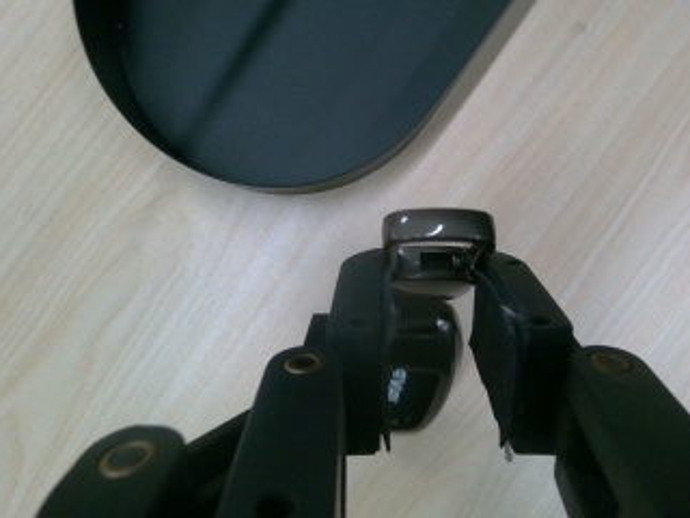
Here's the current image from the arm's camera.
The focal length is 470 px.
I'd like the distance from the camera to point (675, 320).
That's 20 centimetres.
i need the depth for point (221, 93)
Roughly 21 centimetres.
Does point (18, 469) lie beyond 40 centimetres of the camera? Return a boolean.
false
